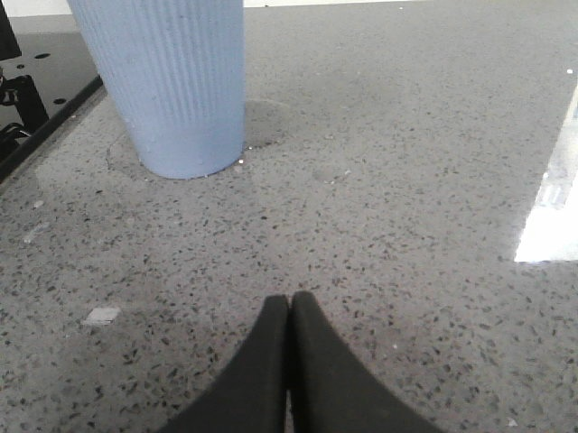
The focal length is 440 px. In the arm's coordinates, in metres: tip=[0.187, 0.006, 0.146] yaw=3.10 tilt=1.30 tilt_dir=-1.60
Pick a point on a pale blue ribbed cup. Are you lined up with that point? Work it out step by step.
Pale blue ribbed cup: at (167, 81)
Spot straight below the gripper: (303, 388)
Gap right in the picture: about -0.048 m
Gap up in the picture: about 0.110 m
Picture right, in the arm's axes = (cos(yaw), sin(yaw)) = (cos(3.10), sin(3.10)) = (-0.999, 0.042)
Picture up, in the arm's axes = (-sin(yaw), cos(yaw)) = (-0.042, -0.999)
Move = gap right * picture right + gap up * picture up = -0.048 * (-0.999, 0.042) + 0.110 * (-0.042, -0.999) = (0.043, -0.112) m
Target = tip + move = (0.187, 0.006) + (0.043, -0.112) = (0.230, -0.106) m
Length of the move = sqrt(0.043^2 + (-0.112)^2) = 0.120 m
Lined up (within 0.02 m)? 0.120 >= 0.02, so no
